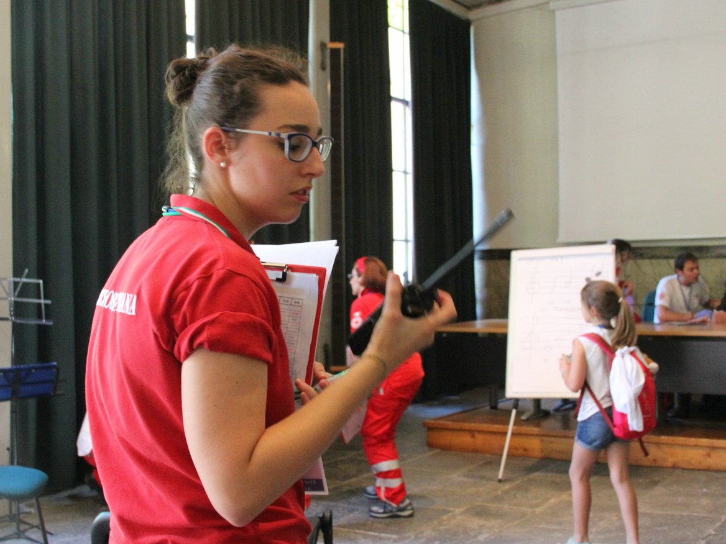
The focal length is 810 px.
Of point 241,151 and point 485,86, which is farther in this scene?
point 485,86

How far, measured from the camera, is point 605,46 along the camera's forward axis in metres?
9.07

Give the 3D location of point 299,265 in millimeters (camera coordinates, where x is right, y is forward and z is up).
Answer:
(-119, 1505, 12)

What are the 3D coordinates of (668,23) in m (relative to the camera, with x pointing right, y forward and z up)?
(3.32, 8.67, 2.70)

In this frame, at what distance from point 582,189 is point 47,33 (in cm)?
622

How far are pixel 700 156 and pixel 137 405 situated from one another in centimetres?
859

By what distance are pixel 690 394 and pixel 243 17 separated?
512 cm

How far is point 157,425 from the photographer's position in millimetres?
1035

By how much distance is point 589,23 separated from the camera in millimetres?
9155

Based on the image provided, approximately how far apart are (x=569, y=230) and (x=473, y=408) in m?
2.90

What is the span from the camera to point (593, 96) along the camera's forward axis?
30.2 ft

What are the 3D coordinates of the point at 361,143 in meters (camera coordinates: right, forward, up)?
(-0.02, 8.22, 1.32)

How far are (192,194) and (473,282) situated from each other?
8697 millimetres

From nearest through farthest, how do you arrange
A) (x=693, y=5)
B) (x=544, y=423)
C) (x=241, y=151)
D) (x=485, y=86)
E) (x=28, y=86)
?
1. (x=241, y=151)
2. (x=28, y=86)
3. (x=544, y=423)
4. (x=693, y=5)
5. (x=485, y=86)

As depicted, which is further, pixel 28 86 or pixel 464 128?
pixel 464 128

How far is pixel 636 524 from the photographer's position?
3.69 metres

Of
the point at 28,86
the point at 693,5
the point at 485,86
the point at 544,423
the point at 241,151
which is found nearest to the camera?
the point at 241,151

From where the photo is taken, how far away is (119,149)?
5.66m

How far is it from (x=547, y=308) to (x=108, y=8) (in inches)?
144

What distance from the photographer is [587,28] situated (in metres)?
9.18

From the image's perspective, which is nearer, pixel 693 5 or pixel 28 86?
pixel 28 86

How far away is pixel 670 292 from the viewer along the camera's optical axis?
7129mm

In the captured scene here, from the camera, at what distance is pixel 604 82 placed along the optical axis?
9110mm
